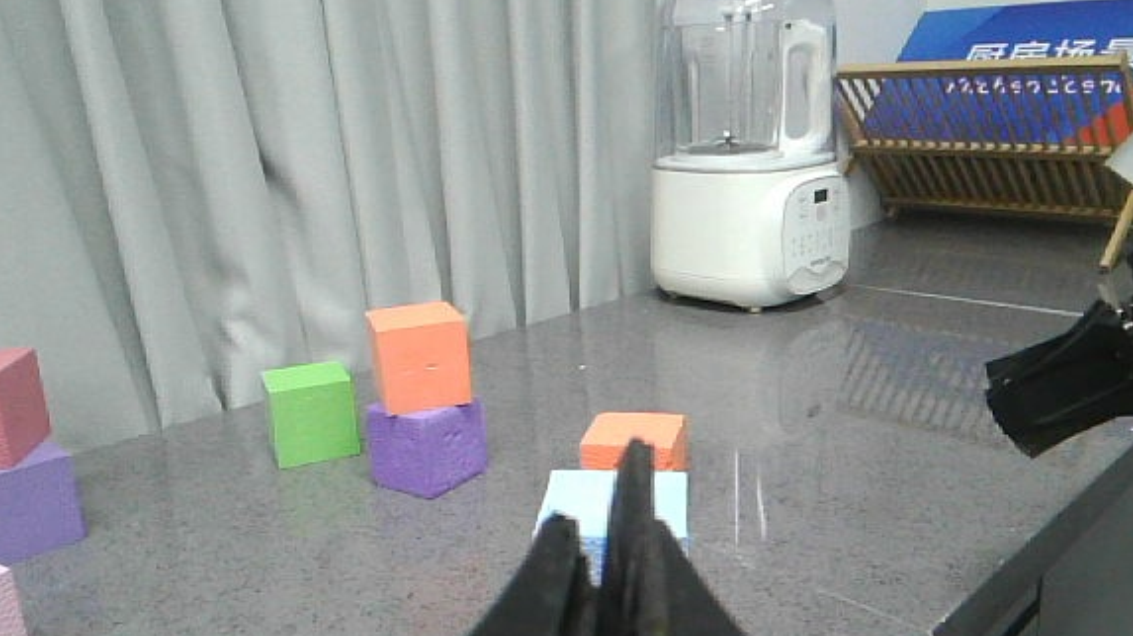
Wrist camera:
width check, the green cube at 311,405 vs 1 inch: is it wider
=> Yes.
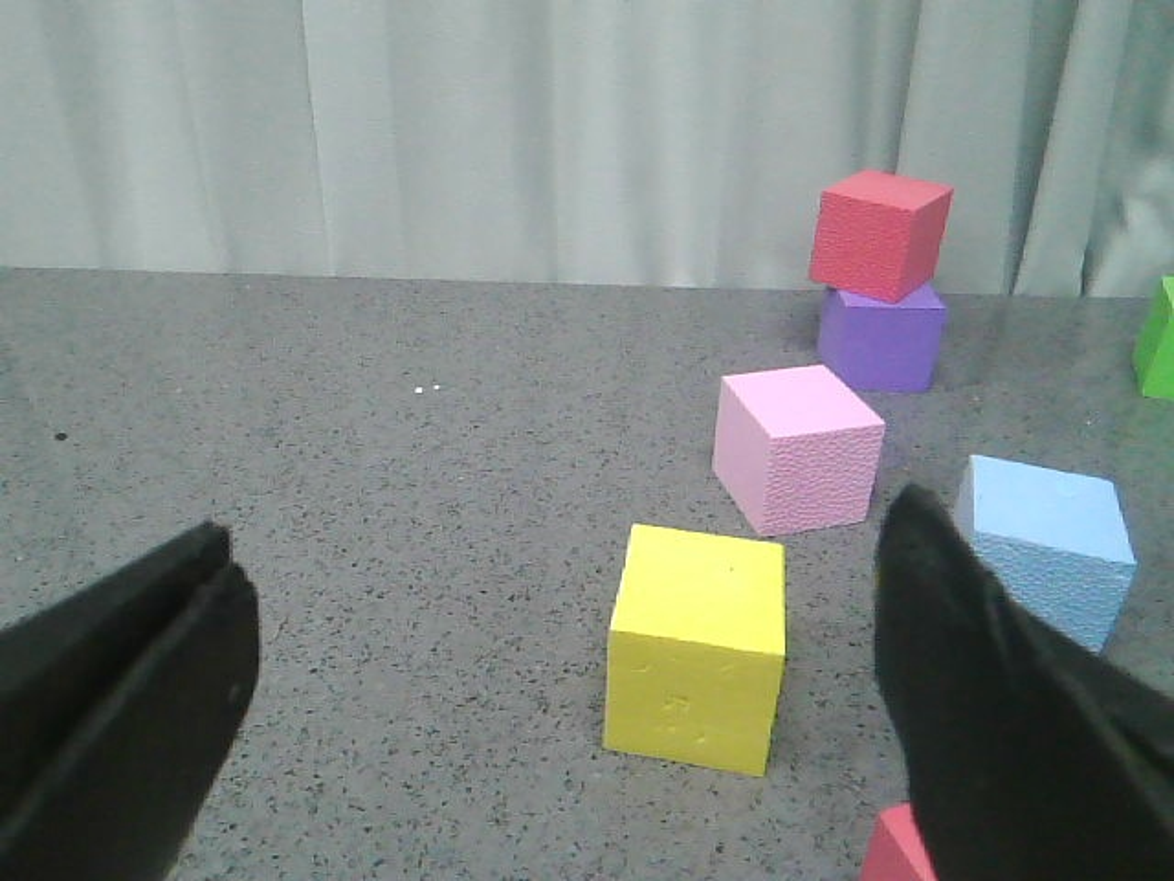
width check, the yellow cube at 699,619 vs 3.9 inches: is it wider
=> No.
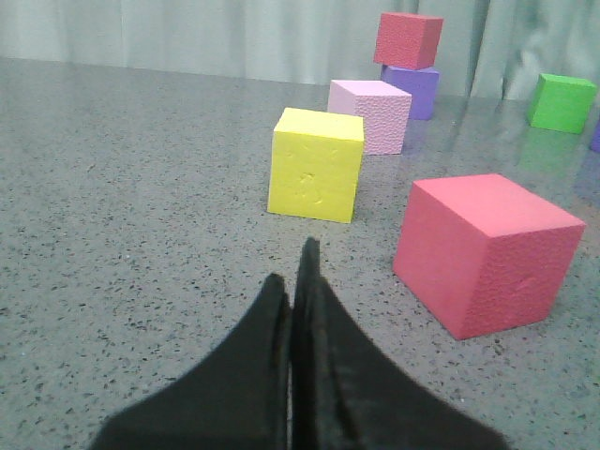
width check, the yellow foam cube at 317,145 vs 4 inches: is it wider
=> No.
